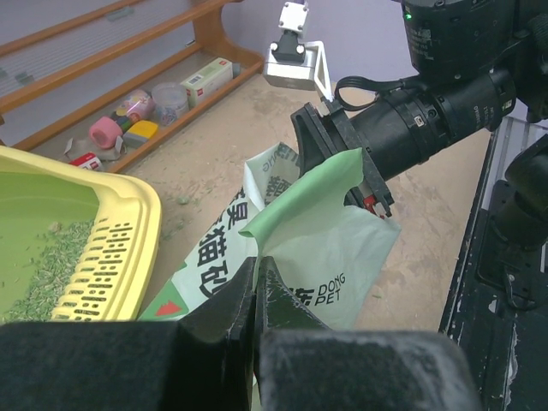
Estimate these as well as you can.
distance from camera to the surface at (17, 26) (centimeters):
48
the surface at (265, 229) depth estimate (centimeters):
15
camera depth of the surface at (499, 111) (centimeters):
23
the surface at (364, 13) depth value (centimeters):
63
